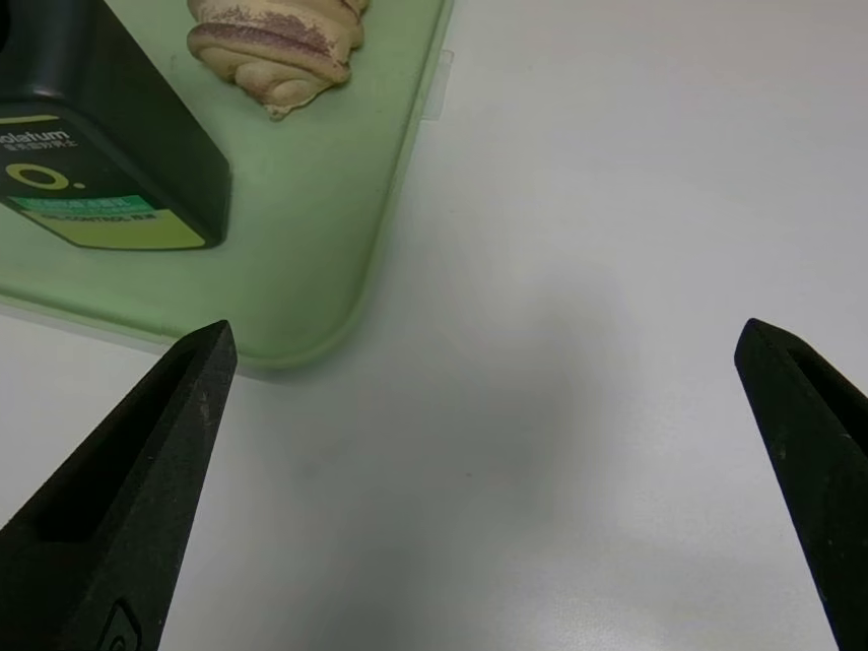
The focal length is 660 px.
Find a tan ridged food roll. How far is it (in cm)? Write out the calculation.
Pixel: (274, 44)
Endpoints: (199, 59), (348, 59)
Size in pixels = 348 - 199 = 149 px
Real size ~ 5.3 cm
Depth = focal length * real size / size in pixels = 660 * 5.3 / 149 = 23.5 cm
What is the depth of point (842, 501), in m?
0.08
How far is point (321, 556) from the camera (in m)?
0.23
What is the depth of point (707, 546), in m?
0.22
